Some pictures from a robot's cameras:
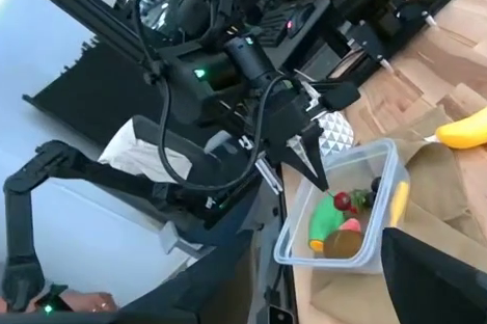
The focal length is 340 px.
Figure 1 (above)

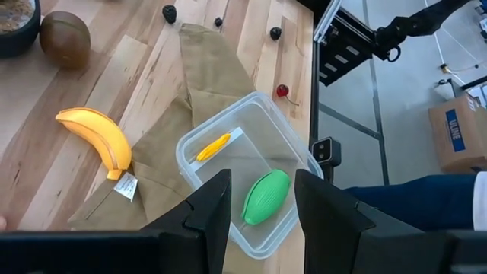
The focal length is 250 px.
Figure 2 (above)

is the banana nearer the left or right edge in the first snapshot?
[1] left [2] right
2
